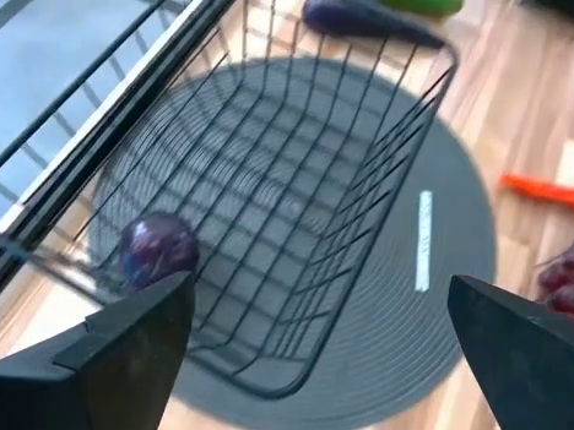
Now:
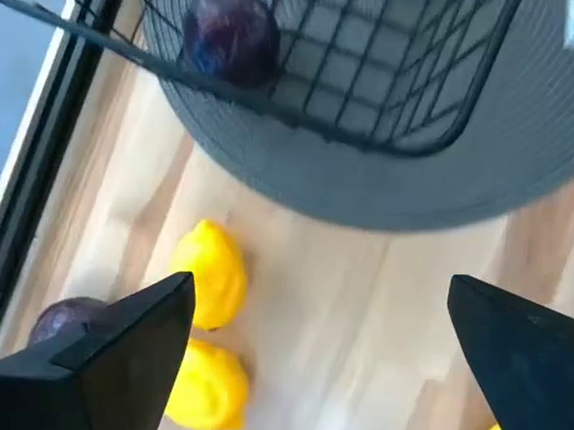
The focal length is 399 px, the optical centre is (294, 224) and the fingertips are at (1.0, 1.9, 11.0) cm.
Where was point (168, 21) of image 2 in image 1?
[112, 225]
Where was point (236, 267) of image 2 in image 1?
out of view
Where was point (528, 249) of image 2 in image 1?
out of view
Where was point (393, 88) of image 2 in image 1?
[285, 306]
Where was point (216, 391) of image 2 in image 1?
out of view
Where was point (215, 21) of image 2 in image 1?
[146, 243]
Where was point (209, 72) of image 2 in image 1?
[133, 279]
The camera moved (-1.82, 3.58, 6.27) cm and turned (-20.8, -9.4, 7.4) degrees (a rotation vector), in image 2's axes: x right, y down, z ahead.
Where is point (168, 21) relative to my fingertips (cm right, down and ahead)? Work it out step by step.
Match in image 1: (112, 225)
Lens distortion: small
Corrected for the turn = (112, 225) rotated by (20.8, 9.4, -7.4) degrees = (171, 98)
Disparity in y = 98 - 21 = 77 px
Pixels from centre = 98 - 224 = -126 px
Depth = (focal length · move down - pixels from centre · move ahead) / disparity = (399 · 3.58 - (-126) · 6.27) / 77 = (1428.42 - (-790.02)) / 77 = 2218.44 / 77 = 28.8 cm
Right of the camera ≈ -9.2 cm
Down from the camera ≈ -14.8 cm
From the fingertips = (right, down, depth) - fingertips = (-9.2, -14.8, 28.8) - (1.0, 1.9, 11.0) = (-10.2, -16.7, 17.8) cm
Between the fingers? no
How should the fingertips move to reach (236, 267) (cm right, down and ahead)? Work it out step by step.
Match in image 1: out of view, so can't triangulate
Depth by eye ≈ 25.0 cm
Right of the camera = (x - centre x) · depth / focal length = (236 - 294) · 25.0 / 399 = -3.6 cm
Down from the camera = (y - centre y) · depth / focal length = (267 - 224) · 25.0 / 399 = 2.7 cm
From the fingertips = (right, down, depth) - fingertips = (-3.6, 2.7, 25.0) - (1.0, 1.9, 11.0) = (-4.6, 0.8, 14.0) cm
Between the fingers? no
